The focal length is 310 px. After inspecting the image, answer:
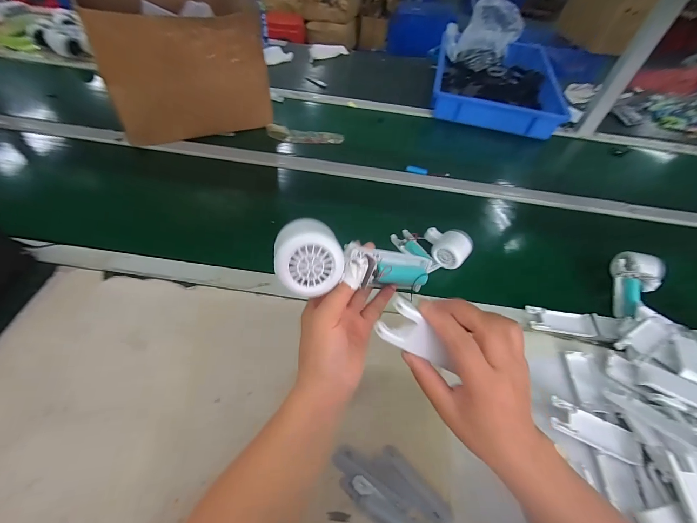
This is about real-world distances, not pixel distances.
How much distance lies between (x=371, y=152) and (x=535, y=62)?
0.660 meters

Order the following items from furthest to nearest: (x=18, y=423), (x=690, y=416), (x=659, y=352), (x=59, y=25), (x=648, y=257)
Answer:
(x=59, y=25)
(x=648, y=257)
(x=659, y=352)
(x=690, y=416)
(x=18, y=423)

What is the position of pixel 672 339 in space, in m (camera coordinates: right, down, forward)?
(0.502, 0.120, 0.483)

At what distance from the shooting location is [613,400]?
1.406 ft

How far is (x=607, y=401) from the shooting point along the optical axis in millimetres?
433

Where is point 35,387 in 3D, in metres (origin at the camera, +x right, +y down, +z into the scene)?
(-0.400, 0.161, 0.398)

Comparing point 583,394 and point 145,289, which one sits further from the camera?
point 145,289

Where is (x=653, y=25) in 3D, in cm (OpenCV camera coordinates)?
(69.5, -53.9, 71.0)

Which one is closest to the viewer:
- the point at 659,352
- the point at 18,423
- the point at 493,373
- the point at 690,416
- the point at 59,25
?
the point at 493,373

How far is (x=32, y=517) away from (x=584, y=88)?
1.594m

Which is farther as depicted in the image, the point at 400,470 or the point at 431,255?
the point at 431,255

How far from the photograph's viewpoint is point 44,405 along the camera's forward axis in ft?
1.260

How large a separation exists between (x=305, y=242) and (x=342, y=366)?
11.5 centimetres

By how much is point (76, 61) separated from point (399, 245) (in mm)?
1169

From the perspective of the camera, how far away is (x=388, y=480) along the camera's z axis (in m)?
0.370

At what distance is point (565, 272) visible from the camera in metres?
0.639

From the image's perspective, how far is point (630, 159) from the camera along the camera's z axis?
0.932 m

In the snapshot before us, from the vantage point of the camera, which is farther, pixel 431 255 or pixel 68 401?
pixel 431 255

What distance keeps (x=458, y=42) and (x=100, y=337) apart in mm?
1360

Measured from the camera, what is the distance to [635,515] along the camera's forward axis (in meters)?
0.358

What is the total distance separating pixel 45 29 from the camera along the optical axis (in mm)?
941

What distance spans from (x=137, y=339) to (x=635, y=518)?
0.671 m

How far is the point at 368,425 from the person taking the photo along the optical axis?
399 mm
